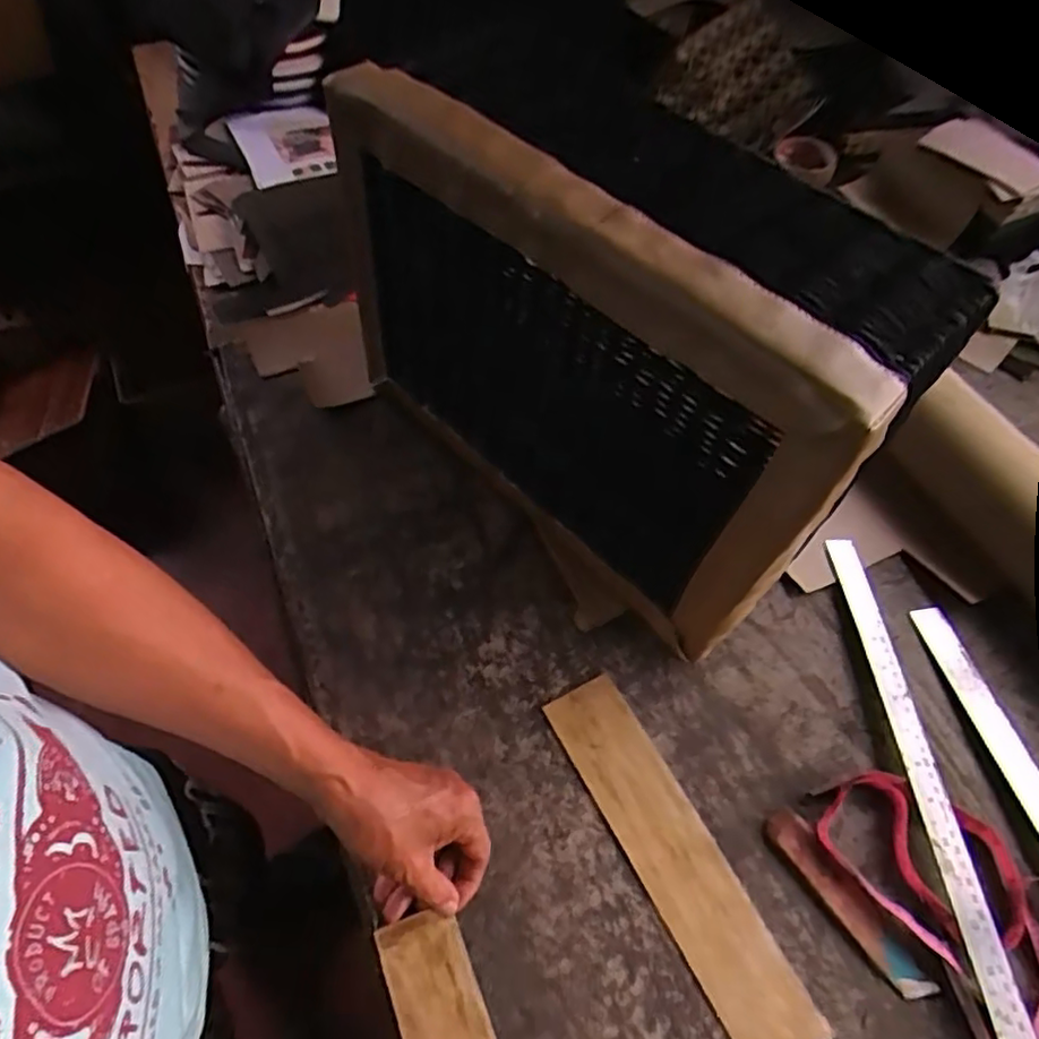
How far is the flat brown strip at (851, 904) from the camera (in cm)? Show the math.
Opposite edges: (773, 813), (928, 996)
Physical size ≈ 16.4 cm
Size in pixels = √((928 - 773)² + (996 - 813)²) = 240 px
Focal length ≈ 690 px
Distance from the camera = focal length · physical size / size in pixels = 690 · 16.4 / 240 = 47.1 cm
